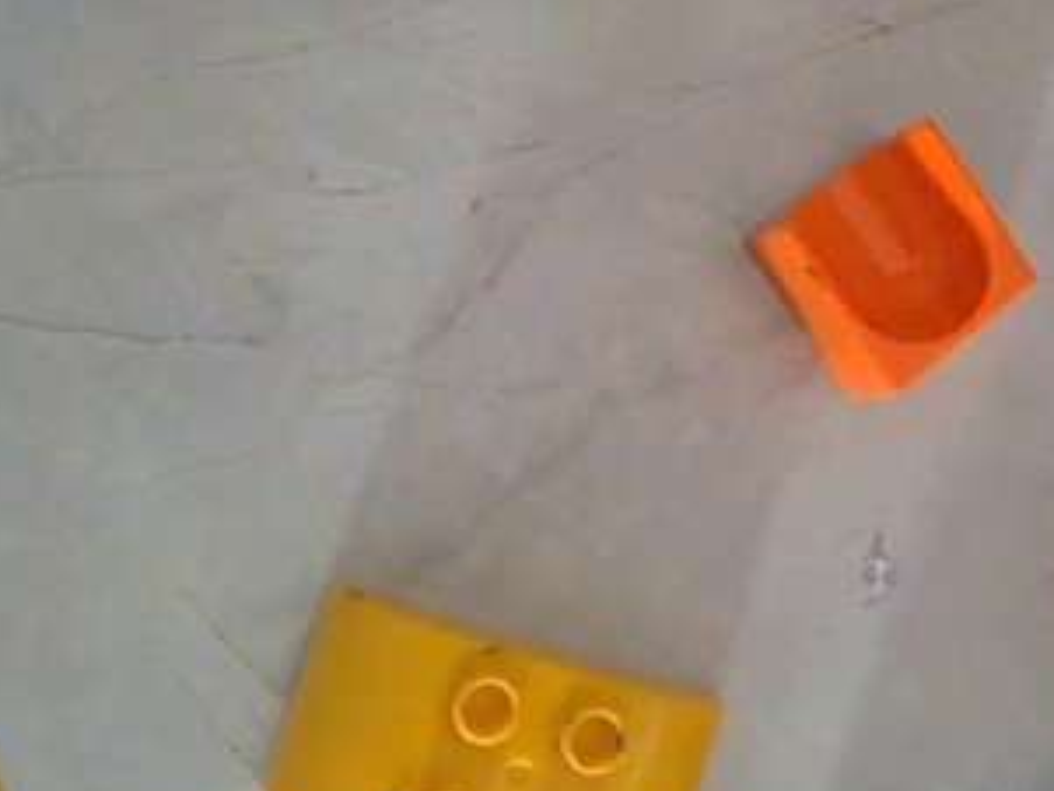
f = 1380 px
> For my lab report, what is the width of the small orange lego at column 891, row 257?
Options: 67 millimeters | 34 millimeters | 132 millimeters | 259 millimeters
34 millimeters
> Find the depth of the yellow lego at column 446, row 750.
Options: 413 millimeters | 188 millimeters
188 millimeters
